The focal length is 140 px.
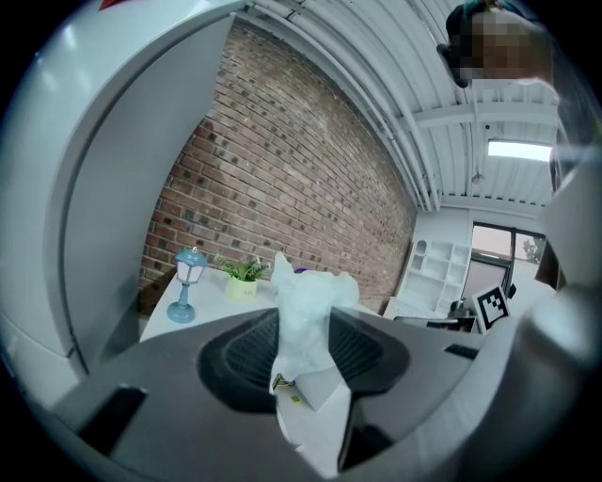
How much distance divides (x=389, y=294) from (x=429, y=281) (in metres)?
0.730

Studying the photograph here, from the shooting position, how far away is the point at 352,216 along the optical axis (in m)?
1.216

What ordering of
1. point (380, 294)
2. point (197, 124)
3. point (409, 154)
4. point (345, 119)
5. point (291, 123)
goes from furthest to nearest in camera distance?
1. point (380, 294)
2. point (409, 154)
3. point (345, 119)
4. point (291, 123)
5. point (197, 124)

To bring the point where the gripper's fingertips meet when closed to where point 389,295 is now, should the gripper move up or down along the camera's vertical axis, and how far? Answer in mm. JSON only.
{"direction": "down", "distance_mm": 922}

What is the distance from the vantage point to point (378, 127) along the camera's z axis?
1261 millimetres

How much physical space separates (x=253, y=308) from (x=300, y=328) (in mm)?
471

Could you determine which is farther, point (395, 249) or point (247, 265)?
point (395, 249)

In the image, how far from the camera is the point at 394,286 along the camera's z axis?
2.276 m

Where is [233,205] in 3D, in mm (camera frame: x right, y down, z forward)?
(-351, -185, 686)

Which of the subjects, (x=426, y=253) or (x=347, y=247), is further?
(x=426, y=253)

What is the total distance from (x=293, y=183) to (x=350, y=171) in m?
0.591

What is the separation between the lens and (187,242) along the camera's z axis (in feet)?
1.930

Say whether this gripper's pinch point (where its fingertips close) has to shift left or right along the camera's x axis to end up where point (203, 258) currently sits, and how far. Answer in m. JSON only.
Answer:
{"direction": "left", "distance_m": 0.235}

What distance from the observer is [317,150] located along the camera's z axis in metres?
0.899

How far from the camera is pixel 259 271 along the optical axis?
0.568 metres

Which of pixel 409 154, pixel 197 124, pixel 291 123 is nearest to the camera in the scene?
pixel 197 124

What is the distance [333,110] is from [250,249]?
1258 mm

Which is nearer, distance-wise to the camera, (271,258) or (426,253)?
(271,258)

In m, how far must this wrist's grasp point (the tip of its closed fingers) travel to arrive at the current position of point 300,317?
0.024

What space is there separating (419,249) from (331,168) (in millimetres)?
2263

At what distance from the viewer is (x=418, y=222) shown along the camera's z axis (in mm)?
2415

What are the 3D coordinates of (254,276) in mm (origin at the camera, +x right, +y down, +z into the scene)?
(-194, 146, 563)

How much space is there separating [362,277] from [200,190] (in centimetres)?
163.4

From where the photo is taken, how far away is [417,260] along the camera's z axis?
2.066 m

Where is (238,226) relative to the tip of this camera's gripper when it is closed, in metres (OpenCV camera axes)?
(-0.344, -0.133, 0.610)

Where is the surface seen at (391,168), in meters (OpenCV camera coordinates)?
(1.178, -0.941, 1.541)

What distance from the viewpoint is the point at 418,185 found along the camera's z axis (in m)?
1.801
